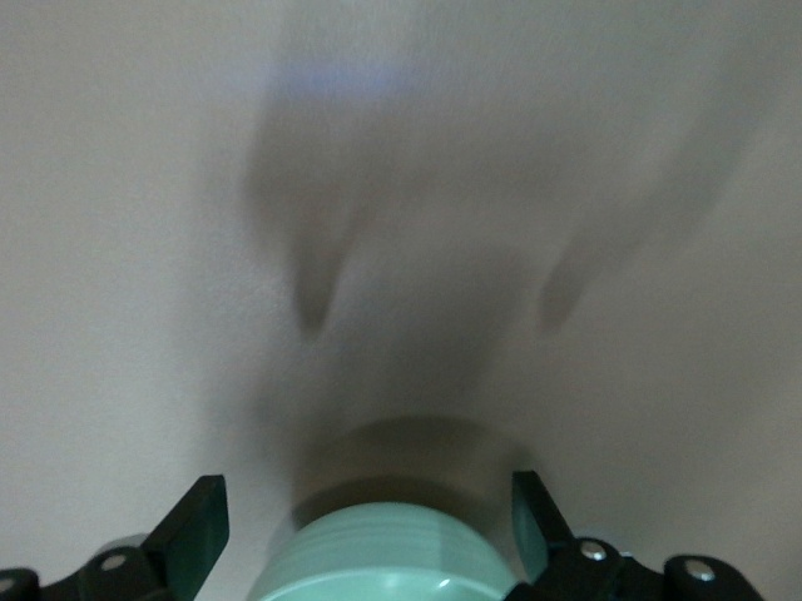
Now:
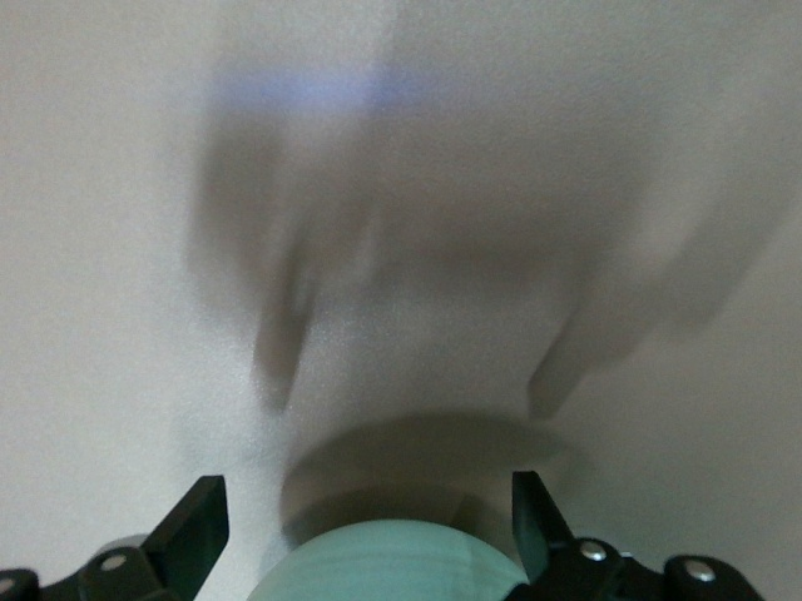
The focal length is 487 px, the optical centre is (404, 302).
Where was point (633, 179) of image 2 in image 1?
[567, 248]
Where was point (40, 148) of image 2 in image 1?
[134, 208]
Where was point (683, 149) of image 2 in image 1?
[601, 229]
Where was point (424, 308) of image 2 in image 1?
[414, 335]
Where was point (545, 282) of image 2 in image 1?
[505, 318]
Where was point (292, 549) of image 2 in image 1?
[298, 529]
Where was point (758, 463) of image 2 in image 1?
[666, 461]
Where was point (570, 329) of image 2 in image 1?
[523, 354]
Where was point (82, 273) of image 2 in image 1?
[150, 300]
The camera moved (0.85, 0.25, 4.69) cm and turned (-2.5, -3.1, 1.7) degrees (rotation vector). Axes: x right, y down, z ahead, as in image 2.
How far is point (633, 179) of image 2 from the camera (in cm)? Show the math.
Same point in image 1: (567, 248)
Lens distortion: small
Corrected for the turn = (567, 248) rotated by (2.5, 3.1, -1.7) degrees = (596, 220)
Disparity in y = 220 − 179 = 41 px
Pixels from centre = 220 − 302 = -82 px
Depth = (focal length × move down − pixels from centre × move ahead) ÷ disparity = (487 × 0.25 − (-82) × 4.69) ÷ 41 = (121.75 − (-384.58)) ÷ 41 = 506.33 ÷ 41 = 12.3 cm
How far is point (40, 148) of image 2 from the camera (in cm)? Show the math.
Same point in image 1: (134, 208)
Lens distortion: small
Corrected for the turn = (134, 208) rotated by (2.5, 3.1, -1.7) degrees = (162, 196)
Disparity in x = 162 − 40 = 122 px
Pixels from centre = 162 − 404 = -242 px
Depth = (focal length × move right − pixels from centre × move ahead) ÷ disparity = (487 × 0.85 − (-242) × 4.69) ÷ 122 = (413.95 − (-1134.98)) ÷ 122 = 1548.93 ÷ 122 = 12.7 cm
